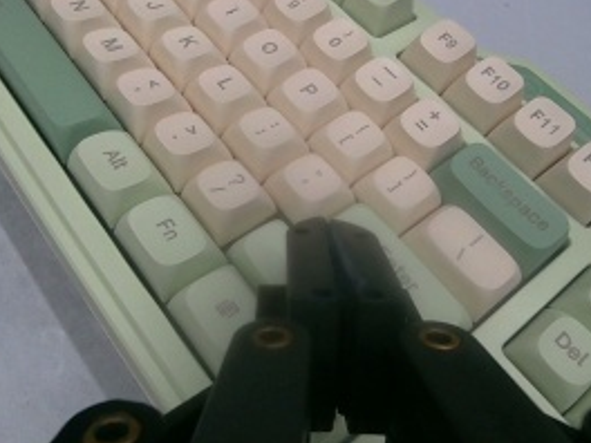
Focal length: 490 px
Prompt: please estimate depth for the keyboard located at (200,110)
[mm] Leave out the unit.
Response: 133

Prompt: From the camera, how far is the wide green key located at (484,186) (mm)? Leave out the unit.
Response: 125

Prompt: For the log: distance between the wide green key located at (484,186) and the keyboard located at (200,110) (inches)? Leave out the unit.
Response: 3.1

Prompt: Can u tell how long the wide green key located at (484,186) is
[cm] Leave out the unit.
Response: 3.5

